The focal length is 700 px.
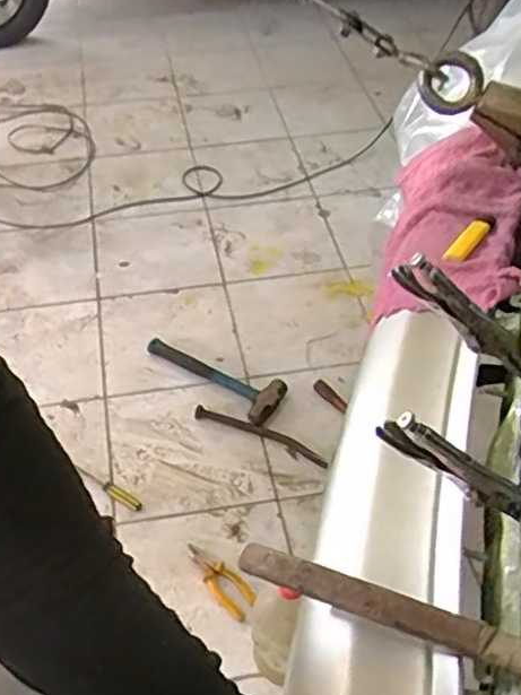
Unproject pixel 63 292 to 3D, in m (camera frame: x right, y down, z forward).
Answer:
(-0.488, -0.137, 1.705)

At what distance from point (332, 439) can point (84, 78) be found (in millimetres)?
1681

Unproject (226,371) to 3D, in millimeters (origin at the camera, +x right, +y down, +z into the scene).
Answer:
(-77, 53, 1533)

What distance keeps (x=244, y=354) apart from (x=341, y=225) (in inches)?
20.40

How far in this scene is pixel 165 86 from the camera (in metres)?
2.444

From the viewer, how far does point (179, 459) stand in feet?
4.508

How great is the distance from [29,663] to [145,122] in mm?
2155

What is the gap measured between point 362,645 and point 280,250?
1440 mm

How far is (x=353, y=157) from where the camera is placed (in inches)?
82.09

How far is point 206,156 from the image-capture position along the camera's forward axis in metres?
2.114

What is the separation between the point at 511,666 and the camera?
432 mm

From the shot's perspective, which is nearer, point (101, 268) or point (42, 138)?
point (101, 268)

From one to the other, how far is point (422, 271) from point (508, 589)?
0.799 feet

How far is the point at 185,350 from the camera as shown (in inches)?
61.41

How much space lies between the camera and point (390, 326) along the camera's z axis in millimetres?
759

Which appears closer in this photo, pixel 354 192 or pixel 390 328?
pixel 390 328

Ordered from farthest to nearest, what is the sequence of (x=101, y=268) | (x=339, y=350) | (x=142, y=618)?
1. (x=101, y=268)
2. (x=339, y=350)
3. (x=142, y=618)

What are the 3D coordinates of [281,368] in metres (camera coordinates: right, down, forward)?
(0.046, 0.048, 1.544)

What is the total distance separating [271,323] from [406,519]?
107.6cm

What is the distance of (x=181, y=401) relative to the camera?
1468 millimetres

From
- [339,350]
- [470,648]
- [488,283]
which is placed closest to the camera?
[470,648]

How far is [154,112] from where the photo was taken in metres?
2.309

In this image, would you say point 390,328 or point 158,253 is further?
point 158,253
